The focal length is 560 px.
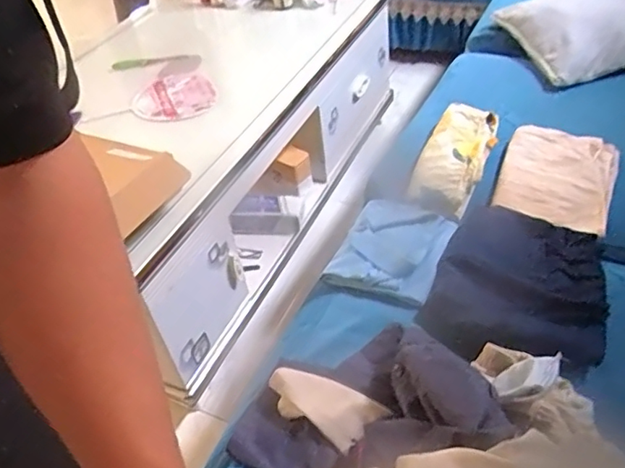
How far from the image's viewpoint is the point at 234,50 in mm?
2107

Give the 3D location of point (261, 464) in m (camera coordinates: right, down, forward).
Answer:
(-0.065, 0.294, 0.704)

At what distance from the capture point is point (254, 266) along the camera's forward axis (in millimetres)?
1446

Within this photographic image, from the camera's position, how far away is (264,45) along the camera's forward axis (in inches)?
78.51

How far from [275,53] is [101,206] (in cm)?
176.0

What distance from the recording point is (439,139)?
1.224 m

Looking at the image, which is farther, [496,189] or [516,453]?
[496,189]

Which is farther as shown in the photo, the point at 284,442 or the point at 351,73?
the point at 351,73

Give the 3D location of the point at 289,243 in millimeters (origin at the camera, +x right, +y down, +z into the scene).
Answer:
(-63, 26, 1553)

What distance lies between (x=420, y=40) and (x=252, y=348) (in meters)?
1.540

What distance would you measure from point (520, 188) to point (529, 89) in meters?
0.464

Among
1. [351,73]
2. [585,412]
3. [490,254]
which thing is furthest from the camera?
[351,73]

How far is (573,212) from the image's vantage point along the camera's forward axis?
1.018m

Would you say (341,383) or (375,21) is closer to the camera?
(341,383)

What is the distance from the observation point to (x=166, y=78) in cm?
145.6

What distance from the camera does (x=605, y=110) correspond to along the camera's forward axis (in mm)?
1310

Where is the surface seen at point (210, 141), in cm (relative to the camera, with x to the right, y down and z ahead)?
(-41.9, -38.1, 233.5)

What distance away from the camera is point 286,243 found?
154.2 centimetres

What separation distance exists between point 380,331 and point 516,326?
0.668 ft

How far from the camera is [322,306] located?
0.899 metres

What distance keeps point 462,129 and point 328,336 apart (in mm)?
599

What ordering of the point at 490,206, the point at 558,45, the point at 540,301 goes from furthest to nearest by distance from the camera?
1. the point at 558,45
2. the point at 490,206
3. the point at 540,301

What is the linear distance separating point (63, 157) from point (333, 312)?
2.010 ft
